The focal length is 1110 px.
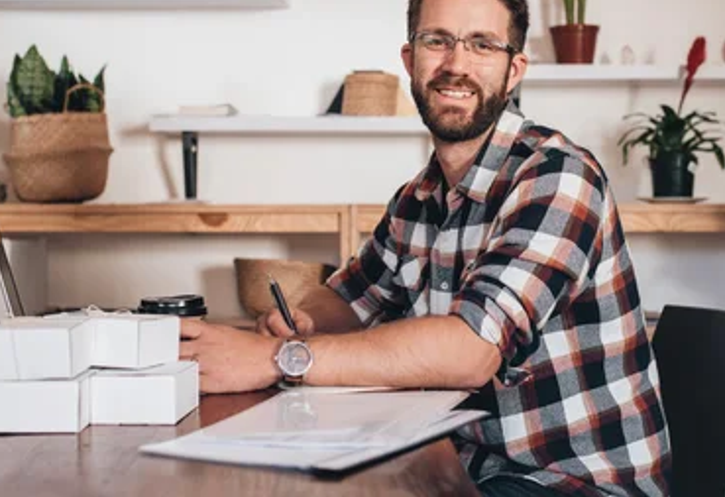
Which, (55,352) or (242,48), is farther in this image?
(242,48)

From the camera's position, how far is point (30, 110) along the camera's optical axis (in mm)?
3058

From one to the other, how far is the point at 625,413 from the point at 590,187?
320mm

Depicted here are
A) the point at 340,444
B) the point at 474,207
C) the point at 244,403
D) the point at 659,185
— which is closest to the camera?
the point at 340,444

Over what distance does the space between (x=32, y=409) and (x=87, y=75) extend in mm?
2289

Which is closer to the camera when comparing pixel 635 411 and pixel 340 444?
pixel 340 444

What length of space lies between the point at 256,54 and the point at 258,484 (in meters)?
2.47

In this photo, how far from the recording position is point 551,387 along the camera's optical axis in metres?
1.55

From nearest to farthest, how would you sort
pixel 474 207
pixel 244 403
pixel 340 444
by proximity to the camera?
pixel 340 444 → pixel 244 403 → pixel 474 207

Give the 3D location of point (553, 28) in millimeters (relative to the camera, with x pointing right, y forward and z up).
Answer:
(536, 3086, 620)

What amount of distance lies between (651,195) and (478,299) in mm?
1928

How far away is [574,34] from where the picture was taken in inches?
119

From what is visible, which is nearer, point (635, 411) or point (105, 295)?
point (635, 411)

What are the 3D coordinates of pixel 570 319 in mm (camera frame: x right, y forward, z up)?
(296, 1574, -101)

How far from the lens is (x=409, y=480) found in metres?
0.95

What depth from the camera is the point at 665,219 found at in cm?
285

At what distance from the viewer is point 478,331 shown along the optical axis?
4.47ft

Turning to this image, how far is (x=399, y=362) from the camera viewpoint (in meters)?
1.36

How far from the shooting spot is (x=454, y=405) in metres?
1.25

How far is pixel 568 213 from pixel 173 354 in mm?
555

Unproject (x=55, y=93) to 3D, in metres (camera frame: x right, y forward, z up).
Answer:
(-0.83, 3.06, 0.42)

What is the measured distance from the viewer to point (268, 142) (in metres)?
3.30

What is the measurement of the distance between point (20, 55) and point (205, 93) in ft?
1.76
